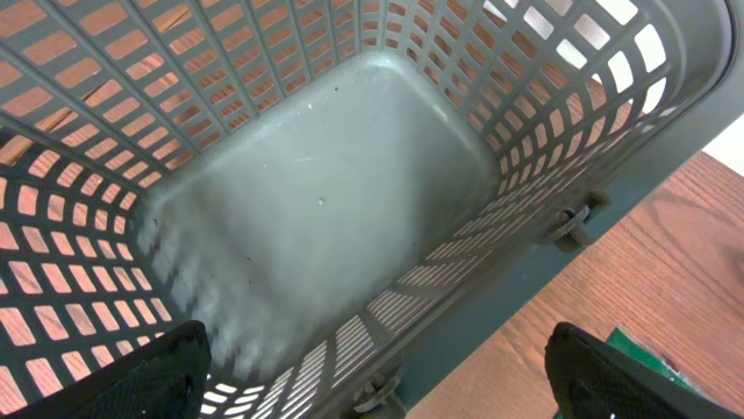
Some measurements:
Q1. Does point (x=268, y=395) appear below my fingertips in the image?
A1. Yes.

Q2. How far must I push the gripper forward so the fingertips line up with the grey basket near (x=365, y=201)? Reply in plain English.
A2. I'd say 11.6 inches.

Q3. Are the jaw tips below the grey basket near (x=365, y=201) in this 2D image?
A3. Yes.

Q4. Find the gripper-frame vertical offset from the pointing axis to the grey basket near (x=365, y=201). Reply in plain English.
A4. The TCP, moving up or down in gripper coordinates to center on the grey basket near (x=365, y=201), needs to go 3.8 inches down.

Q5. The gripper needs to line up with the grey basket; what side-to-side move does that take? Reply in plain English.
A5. 0.4 inches to the left to line up with the grey basket.

